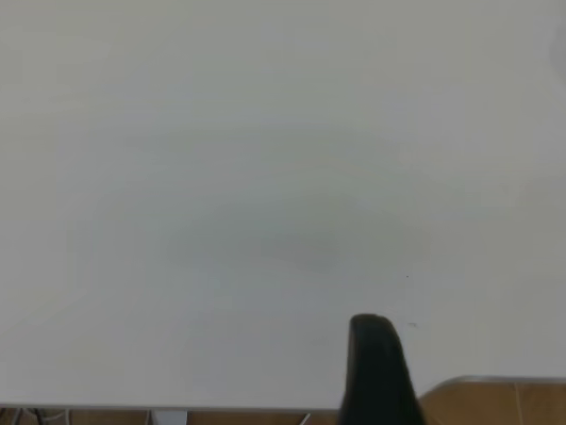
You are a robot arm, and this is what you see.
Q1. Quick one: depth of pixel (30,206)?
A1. about 20.8 inches

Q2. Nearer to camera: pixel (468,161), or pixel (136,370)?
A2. pixel (136,370)

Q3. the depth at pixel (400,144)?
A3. about 21.8 inches

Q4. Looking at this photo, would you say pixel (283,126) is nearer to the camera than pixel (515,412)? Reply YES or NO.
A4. YES

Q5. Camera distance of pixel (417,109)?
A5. about 22.4 inches

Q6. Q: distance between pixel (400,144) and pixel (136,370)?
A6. about 11.0 inches

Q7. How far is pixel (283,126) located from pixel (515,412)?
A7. about 30.4 inches

